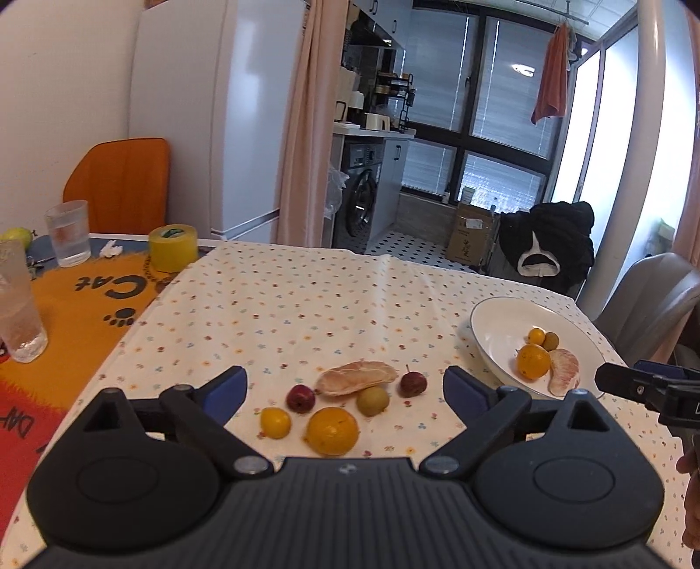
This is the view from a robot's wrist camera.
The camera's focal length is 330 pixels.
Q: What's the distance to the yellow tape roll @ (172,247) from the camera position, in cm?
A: About 42.7 centimeters.
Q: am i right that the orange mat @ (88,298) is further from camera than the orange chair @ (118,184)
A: No.
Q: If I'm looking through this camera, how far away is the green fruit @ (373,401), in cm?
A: About 27.1 centimeters.
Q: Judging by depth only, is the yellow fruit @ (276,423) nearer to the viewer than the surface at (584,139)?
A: Yes.
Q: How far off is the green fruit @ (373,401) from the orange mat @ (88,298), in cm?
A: About 40.3 centimeters.
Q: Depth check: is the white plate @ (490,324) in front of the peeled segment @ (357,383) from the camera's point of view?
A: No.
